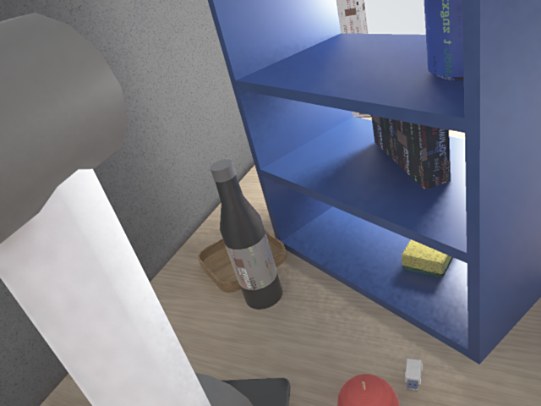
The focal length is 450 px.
Estimate the true distance between the bottle at (246, 240) and the USB stick at (413, 374).
about 10.3 inches
distance camera the bottle at (246, 240)
about 24.1 inches
Depth to the USB stick at (413, 374), please.
about 20.4 inches
Estimate the camera's range to the point at (165, 299).
about 29.6 inches
The point at (299, 211) — depth?
about 31.2 inches
Depth reading at the point at (439, 226)?
about 19.5 inches
I'm trying to figure out if the point at (290, 178) or the point at (86, 348) is closer to the camera. Which?
the point at (86, 348)
